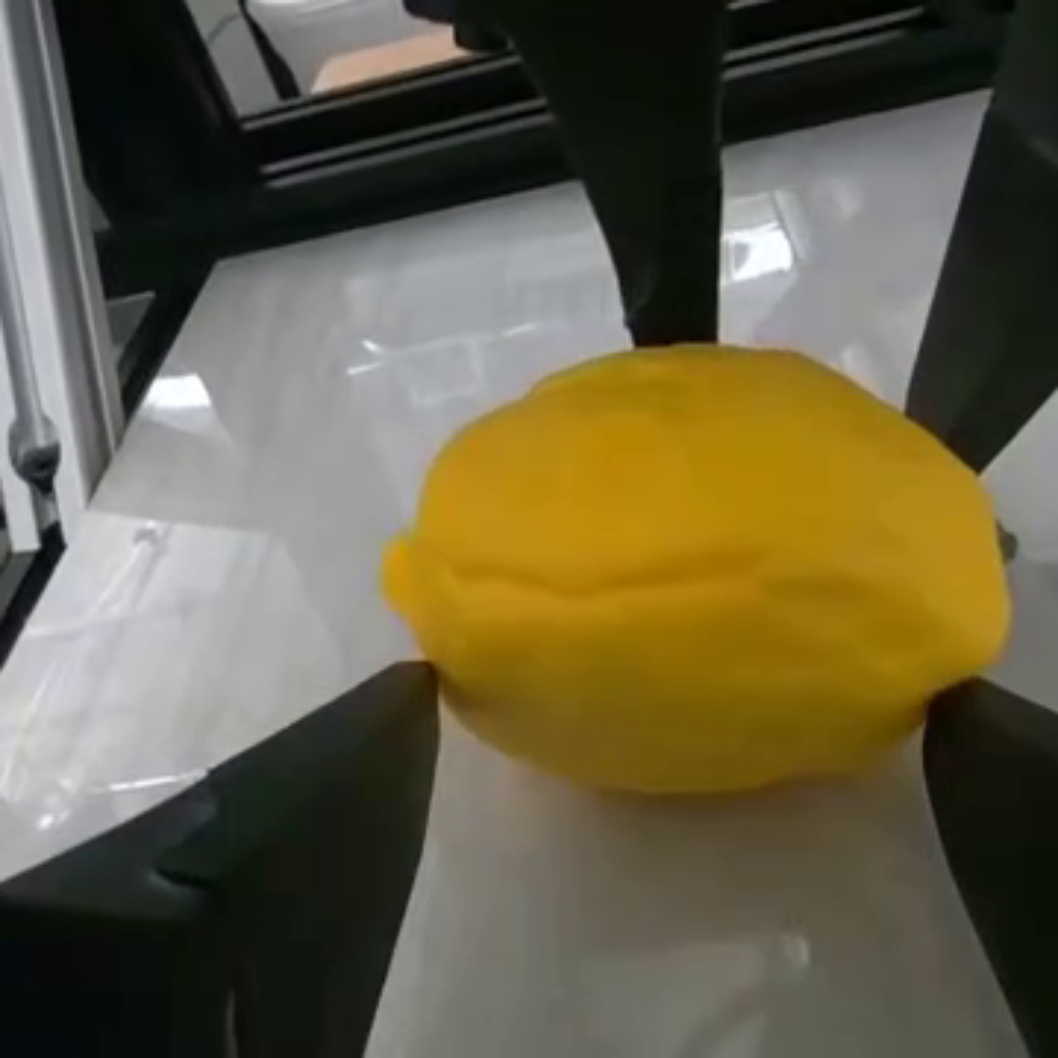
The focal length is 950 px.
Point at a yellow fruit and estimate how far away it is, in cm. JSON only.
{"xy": [695, 574], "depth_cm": 8.2}
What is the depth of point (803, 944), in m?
0.099
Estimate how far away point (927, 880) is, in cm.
10.2
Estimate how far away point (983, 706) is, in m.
0.094
